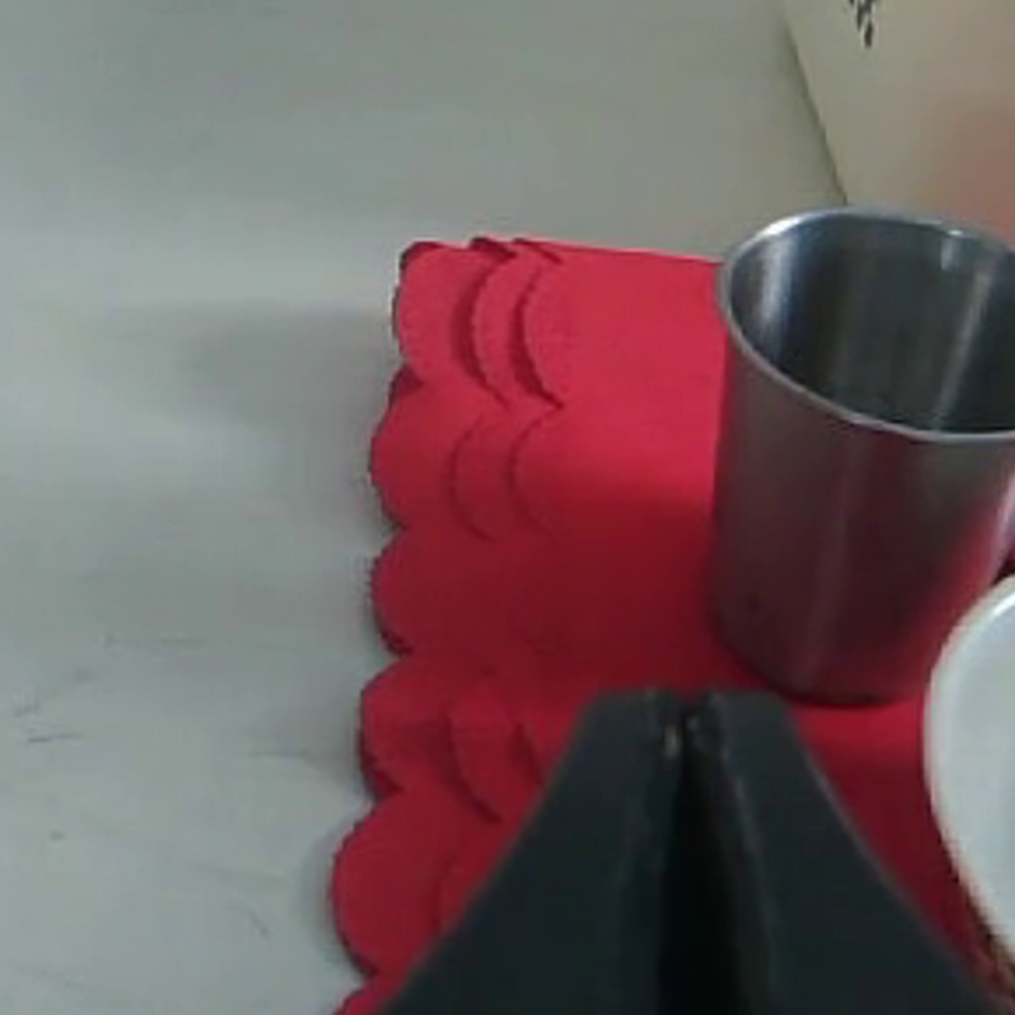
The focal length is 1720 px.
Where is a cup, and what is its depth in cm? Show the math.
Position in the image: (915, 369)
Edges: (906, 689), (917, 217)
Size in pixels = √((917 − 906)² + (689 − 217)²) = 472 px
Real size ≈ 9.6 cm
Distance from the camera = focal length × real size / size in pixels = 1720 × 9.6 / 472 = 35.0 cm
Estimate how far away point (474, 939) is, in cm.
8.3
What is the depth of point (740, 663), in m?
0.347
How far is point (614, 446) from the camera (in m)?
0.398
